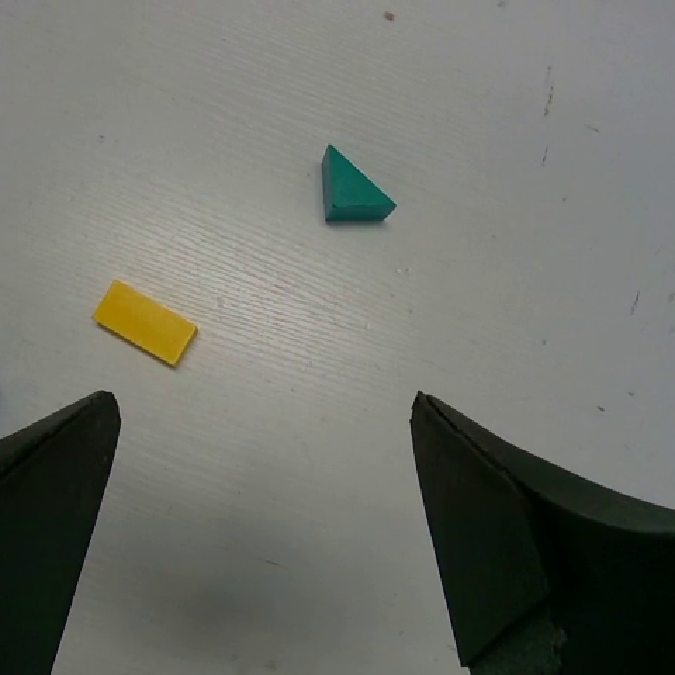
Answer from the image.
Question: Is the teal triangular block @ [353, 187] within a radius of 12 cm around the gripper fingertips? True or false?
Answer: false

